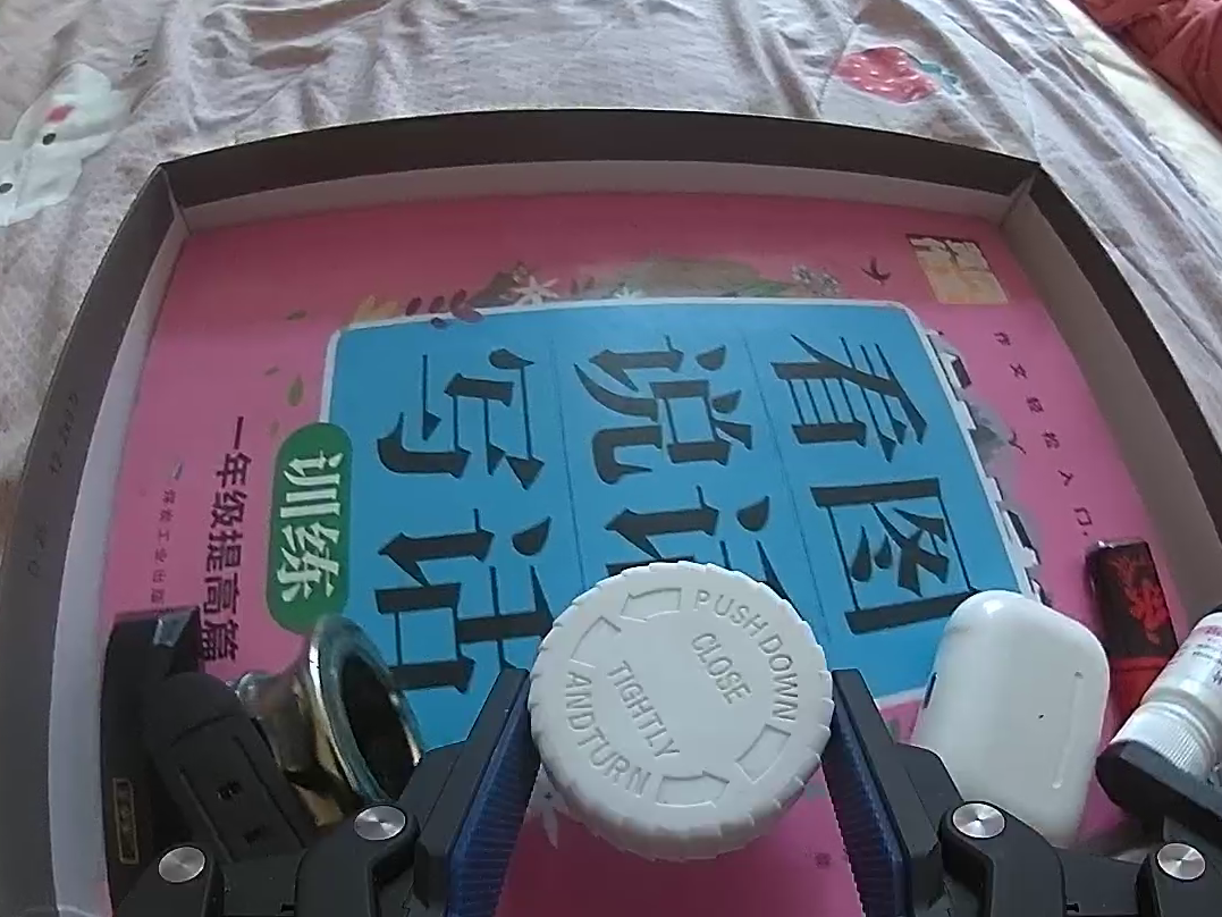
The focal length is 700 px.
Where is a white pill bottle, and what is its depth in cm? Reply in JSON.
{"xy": [1193, 713], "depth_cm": 11.9}
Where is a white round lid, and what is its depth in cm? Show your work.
Position in the image: (682, 688)
Opposite edges: (573, 600), (783, 810)
Size in pixels = sqrt((783 - 573)^2 + (810 - 600)^2) = 297 px
Physical size: about 4.7 cm
Distance = focal length * physical size / size in pixels = 700 * 4.7 / 297 = 11.1 cm
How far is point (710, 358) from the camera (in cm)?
17.9
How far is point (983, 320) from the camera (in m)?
0.21
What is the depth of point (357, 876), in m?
0.07
